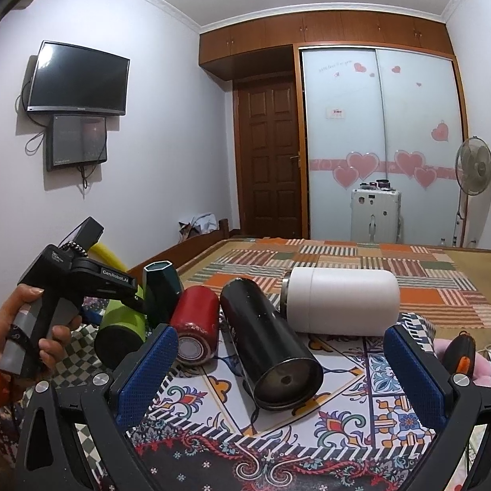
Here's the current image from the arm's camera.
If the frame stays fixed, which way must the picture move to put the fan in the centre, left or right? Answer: left
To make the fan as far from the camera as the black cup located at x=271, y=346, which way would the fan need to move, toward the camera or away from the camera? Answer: toward the camera
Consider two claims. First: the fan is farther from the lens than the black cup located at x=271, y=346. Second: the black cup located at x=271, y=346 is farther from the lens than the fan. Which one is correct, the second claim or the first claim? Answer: the first claim
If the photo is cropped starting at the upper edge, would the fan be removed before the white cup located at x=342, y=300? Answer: yes
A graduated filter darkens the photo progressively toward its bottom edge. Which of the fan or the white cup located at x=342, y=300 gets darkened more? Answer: the white cup
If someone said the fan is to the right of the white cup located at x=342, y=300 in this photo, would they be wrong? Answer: no
